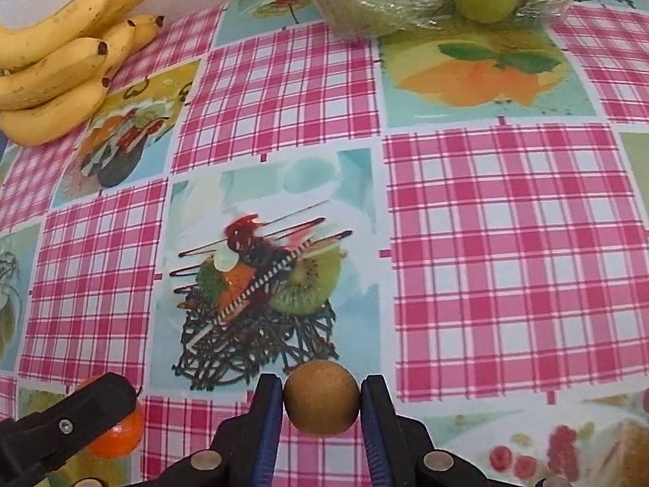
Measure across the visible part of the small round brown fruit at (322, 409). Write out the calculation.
Real size ~ 2.5 cm
Opposite edges: (322, 359), (322, 437)
Size in pixels = 437 - 359 = 78 px
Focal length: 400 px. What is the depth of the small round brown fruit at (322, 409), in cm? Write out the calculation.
Depth = focal length * real size / size in pixels = 400 * 2.5 / 78 = 12.8 cm
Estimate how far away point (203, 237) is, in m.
0.198
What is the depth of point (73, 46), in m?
0.224
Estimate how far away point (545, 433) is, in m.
0.125
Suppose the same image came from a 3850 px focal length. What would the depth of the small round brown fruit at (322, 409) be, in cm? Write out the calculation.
Depth = focal length * real size / size in pixels = 3850 * 2.5 / 78 = 123.4 cm
